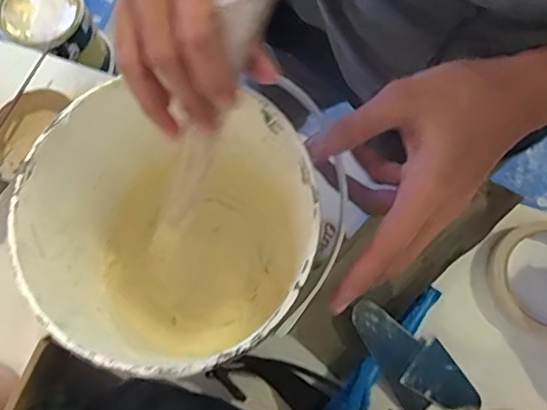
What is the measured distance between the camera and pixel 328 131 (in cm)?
31.7

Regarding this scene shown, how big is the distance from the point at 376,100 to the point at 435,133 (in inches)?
1.48

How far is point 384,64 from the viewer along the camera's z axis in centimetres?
47.0

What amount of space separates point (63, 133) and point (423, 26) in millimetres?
270

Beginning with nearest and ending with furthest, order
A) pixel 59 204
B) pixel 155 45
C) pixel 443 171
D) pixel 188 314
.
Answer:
pixel 155 45 < pixel 443 171 < pixel 59 204 < pixel 188 314

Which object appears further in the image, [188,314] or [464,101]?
[188,314]

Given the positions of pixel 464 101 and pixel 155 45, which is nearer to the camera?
pixel 155 45

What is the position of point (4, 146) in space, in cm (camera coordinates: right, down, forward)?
(-25.6, -5.7, 50.7)

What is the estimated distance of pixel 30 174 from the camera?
0.31 m

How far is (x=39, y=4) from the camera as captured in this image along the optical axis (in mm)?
1008

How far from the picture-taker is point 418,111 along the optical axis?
0.968 ft

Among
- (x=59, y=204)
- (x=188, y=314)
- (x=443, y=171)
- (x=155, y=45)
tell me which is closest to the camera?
(x=155, y=45)

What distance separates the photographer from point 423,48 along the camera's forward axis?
0.42m

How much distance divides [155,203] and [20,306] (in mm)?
148

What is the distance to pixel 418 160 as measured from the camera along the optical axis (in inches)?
11.65

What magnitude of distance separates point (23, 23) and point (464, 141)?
3.142 feet

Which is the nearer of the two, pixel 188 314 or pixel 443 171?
pixel 443 171

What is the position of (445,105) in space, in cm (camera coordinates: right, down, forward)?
(9.1, -5.4, 29.3)

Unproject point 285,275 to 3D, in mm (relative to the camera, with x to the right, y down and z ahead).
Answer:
(10, 60, 494)

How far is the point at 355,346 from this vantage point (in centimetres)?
47.7

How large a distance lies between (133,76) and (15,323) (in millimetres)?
310

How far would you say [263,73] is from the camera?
26.9cm

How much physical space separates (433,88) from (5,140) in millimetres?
401
